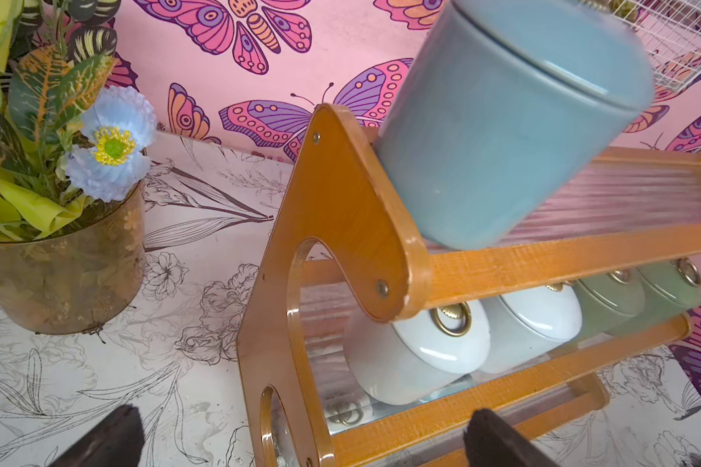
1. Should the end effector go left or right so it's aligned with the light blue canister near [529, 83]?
right
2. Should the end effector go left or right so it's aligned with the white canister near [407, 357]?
right
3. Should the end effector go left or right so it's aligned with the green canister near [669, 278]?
right
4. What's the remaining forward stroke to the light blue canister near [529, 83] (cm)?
4.5
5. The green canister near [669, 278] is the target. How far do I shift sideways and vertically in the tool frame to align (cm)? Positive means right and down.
33.3, 8.2
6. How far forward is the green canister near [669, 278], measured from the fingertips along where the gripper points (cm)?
19.5
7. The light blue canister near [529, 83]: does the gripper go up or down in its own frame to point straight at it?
up
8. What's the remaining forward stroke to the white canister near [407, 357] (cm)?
8.4
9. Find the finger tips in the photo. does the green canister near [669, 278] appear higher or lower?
higher
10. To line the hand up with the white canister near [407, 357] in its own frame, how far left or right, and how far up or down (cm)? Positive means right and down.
5.9, 6.1
